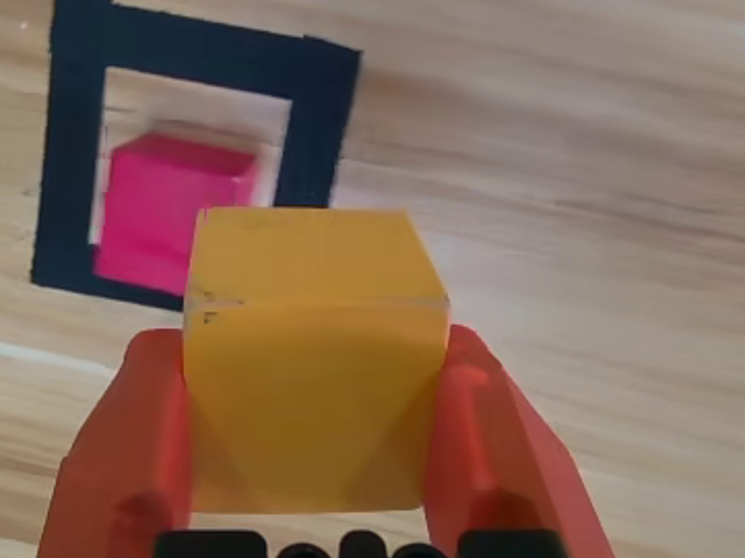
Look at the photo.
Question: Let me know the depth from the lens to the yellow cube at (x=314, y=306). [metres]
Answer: The yellow cube at (x=314, y=306) sits about 0.120 metres away.

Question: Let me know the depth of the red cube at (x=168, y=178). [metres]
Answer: The red cube at (x=168, y=178) sits about 0.237 metres away.

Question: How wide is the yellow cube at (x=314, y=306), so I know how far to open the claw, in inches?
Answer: It's about 1.6 inches across.

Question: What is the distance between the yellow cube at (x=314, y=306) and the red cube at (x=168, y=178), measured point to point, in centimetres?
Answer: approx 12.8 centimetres

